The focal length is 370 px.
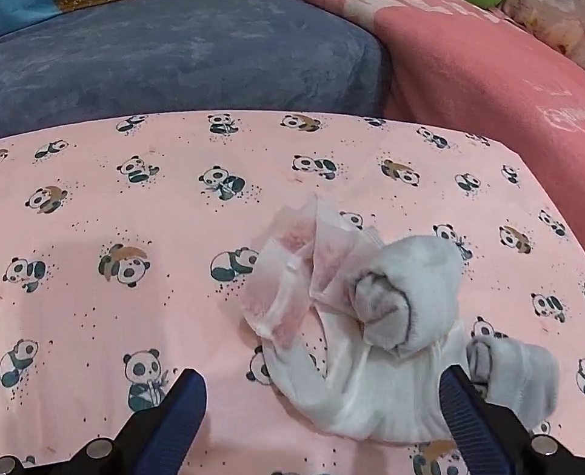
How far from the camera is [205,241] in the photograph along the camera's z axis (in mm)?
229

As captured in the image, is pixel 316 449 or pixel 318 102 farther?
pixel 318 102

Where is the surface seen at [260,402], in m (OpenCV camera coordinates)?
(-0.017, 0.081, 0.171)

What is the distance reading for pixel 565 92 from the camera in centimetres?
48.0

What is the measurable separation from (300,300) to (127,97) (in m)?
0.330

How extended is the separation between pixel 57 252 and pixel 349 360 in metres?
0.195

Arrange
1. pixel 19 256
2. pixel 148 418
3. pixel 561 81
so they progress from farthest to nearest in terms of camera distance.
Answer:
pixel 561 81 > pixel 19 256 > pixel 148 418

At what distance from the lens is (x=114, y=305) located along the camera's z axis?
19.4 centimetres

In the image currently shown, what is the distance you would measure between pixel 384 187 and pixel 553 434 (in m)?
0.221

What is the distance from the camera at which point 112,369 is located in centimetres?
16.9

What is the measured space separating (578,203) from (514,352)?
0.329 metres

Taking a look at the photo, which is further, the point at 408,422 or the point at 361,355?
the point at 361,355

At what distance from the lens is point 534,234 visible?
0.945 feet

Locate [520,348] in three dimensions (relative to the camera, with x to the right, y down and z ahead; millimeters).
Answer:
(118, 56, 161)

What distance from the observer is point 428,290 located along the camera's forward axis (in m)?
0.156

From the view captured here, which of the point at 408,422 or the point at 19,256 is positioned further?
the point at 19,256

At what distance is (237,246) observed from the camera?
230mm

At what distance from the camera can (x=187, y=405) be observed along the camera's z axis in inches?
3.92

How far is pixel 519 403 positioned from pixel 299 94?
50.2cm

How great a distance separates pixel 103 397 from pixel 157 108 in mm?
341

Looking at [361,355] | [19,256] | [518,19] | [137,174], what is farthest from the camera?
[518,19]

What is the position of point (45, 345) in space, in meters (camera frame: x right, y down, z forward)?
(-0.141, 0.056, 0.171)

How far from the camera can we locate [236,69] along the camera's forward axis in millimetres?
457
